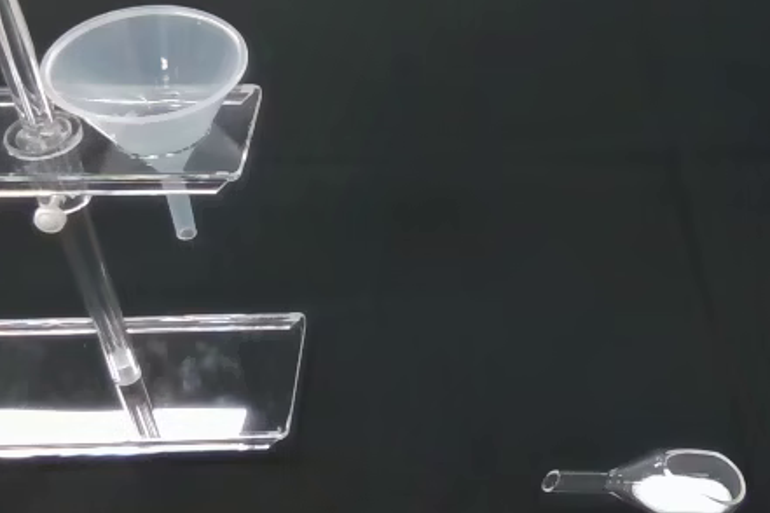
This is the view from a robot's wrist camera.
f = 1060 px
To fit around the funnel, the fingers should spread 0.077m.
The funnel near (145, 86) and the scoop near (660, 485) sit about 0.337m from each other.
